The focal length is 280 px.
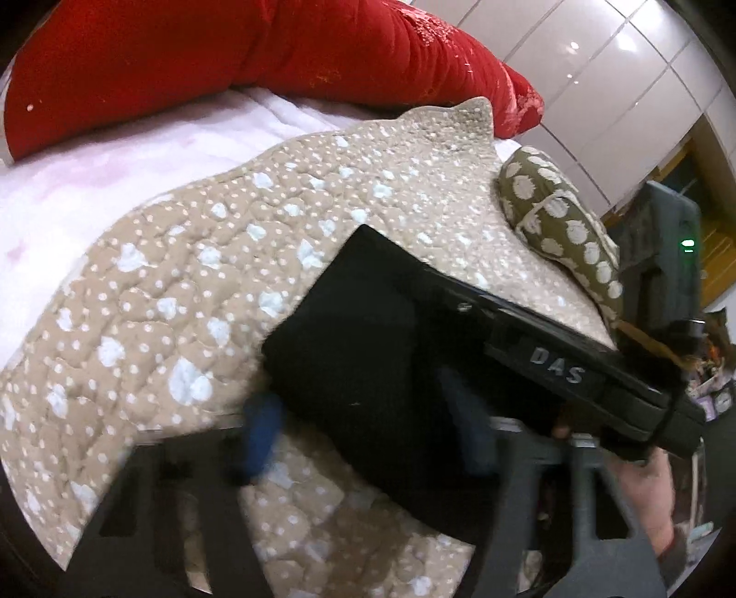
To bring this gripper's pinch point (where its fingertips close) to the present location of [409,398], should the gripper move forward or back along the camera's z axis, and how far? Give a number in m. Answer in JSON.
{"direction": "back", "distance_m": 0.023}

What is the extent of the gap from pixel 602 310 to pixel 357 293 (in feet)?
1.62

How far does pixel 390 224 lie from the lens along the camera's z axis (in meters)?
0.20

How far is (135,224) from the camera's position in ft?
0.31

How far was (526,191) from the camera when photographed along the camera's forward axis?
0.32m

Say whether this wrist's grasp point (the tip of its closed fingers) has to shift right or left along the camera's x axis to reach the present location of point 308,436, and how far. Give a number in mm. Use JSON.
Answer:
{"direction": "left", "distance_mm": 23}

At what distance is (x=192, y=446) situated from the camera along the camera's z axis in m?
0.06

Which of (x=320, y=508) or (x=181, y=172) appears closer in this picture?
(x=320, y=508)

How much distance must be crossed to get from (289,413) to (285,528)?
4.9cm

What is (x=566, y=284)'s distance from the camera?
0.35 meters

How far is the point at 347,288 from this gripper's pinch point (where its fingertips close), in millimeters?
45

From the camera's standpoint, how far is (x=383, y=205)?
0.681 feet

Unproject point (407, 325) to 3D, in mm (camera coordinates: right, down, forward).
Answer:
(20, 12, 132)

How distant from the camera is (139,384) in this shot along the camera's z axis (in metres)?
0.07

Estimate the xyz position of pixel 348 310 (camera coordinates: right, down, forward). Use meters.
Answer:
(-0.007, 0.004, 0.135)

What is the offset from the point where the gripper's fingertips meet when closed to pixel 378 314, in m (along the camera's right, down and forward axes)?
(0.007, -0.028, 0.004)

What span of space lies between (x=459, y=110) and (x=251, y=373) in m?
0.50

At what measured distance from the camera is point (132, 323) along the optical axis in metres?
0.08

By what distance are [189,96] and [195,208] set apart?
143mm

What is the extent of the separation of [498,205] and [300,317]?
0.37 metres

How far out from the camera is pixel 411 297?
0.15m

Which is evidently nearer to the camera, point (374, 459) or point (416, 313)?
point (374, 459)

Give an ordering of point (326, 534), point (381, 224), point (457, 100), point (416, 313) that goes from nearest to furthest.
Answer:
point (326, 534), point (416, 313), point (381, 224), point (457, 100)

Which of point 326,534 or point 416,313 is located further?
point 416,313

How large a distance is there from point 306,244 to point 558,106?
7.047 feet

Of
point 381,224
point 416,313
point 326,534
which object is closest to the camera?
point 326,534

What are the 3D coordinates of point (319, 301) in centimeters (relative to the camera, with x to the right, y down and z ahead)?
(-2.2, 0.0, 13.9)
